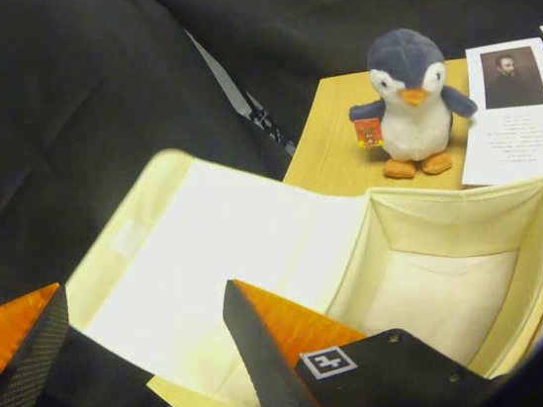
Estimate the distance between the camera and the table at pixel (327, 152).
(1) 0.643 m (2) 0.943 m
(1) 0.643 m
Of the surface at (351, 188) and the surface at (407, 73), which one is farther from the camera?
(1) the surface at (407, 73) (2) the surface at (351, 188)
(2) the surface at (351, 188)
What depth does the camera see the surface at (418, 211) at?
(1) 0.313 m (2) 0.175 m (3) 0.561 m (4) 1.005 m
(1) 0.313 m
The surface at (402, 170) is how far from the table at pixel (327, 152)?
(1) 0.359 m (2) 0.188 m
(2) 0.188 m
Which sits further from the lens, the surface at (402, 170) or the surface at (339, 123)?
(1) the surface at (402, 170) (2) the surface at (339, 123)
(2) the surface at (339, 123)
